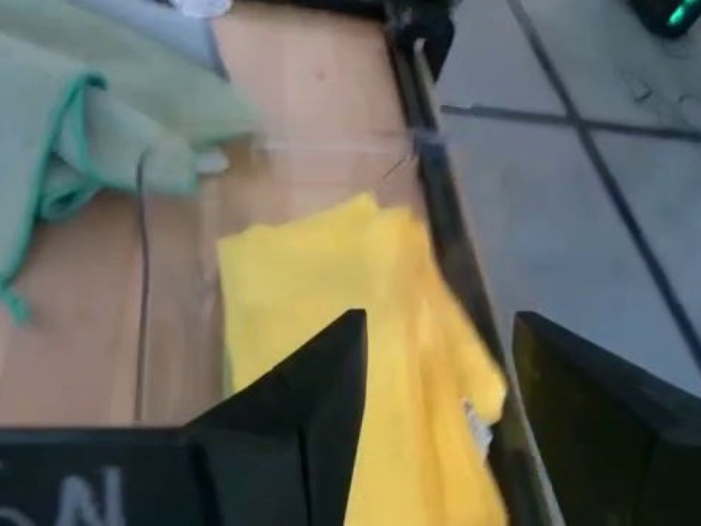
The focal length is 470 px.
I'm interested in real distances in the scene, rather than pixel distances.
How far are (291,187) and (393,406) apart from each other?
0.603 feet

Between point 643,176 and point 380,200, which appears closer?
point 380,200

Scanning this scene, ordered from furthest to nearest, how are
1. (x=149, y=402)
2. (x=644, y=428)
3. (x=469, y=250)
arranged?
1. (x=469, y=250)
2. (x=149, y=402)
3. (x=644, y=428)

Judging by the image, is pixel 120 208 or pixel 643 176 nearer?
pixel 120 208

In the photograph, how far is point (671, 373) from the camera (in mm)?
1369

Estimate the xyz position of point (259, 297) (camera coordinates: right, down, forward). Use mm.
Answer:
(-43, 17, 233)

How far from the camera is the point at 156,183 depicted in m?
0.28

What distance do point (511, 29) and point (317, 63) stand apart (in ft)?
7.38

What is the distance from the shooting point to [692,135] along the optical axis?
2157mm

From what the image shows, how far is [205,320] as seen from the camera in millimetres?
274

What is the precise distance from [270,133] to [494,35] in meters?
2.21

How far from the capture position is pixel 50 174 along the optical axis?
27.2 cm

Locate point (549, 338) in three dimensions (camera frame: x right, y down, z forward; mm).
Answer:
(38, 14, 88)

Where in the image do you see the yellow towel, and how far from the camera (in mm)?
(397, 351), 225 mm

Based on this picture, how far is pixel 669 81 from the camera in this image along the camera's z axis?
7.797ft

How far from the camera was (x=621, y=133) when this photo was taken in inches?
79.00

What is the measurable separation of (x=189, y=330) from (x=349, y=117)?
22.0cm

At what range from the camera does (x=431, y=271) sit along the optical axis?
0.26 m
